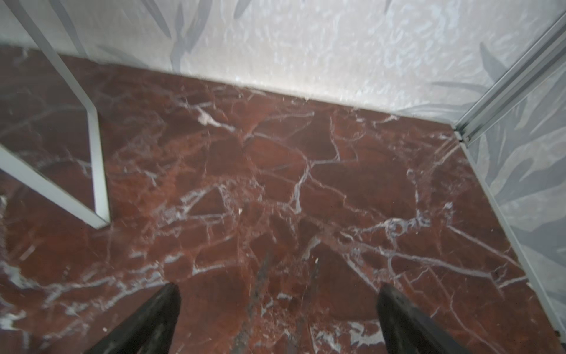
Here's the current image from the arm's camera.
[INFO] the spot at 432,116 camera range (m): 0.406
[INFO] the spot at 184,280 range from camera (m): 0.197
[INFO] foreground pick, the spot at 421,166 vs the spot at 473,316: spot at 473,316
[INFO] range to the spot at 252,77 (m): 0.407
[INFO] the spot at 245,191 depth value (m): 0.258
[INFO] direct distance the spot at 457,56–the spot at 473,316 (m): 0.359
